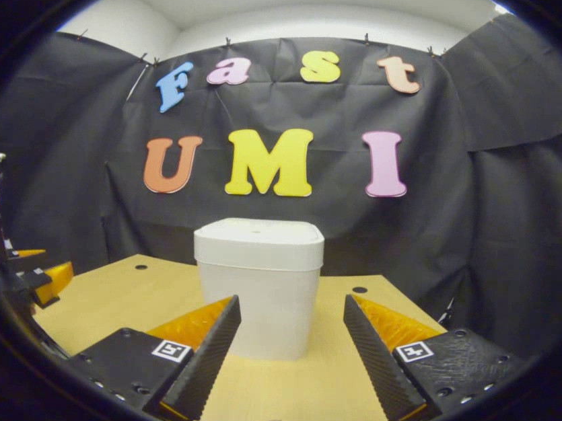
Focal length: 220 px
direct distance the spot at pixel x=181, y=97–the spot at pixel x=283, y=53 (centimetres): 37
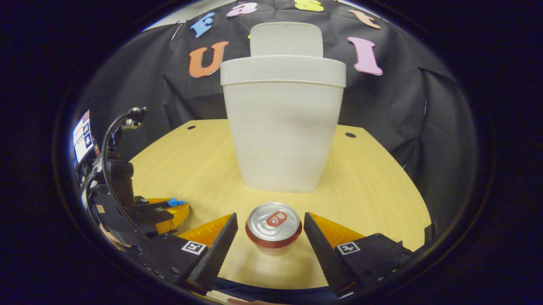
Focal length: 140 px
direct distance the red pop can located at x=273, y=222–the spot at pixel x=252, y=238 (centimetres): 3
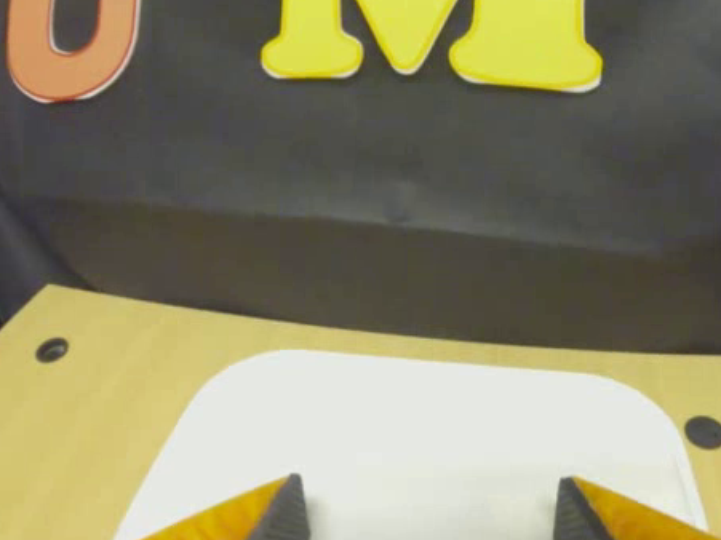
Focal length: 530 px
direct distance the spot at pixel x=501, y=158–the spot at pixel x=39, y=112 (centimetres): 63
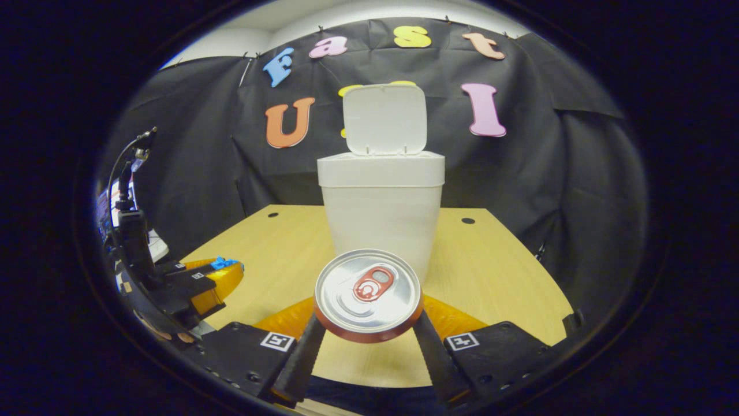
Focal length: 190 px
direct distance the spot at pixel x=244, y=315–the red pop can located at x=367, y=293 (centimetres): 31
